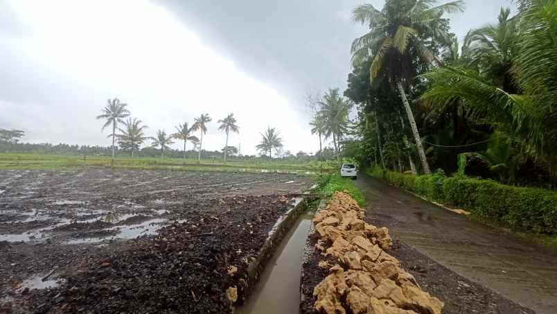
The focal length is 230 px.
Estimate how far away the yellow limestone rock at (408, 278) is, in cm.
216.8
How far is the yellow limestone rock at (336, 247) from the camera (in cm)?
301.4
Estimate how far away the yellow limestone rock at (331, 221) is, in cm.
409.4
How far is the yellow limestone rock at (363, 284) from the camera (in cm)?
207.8
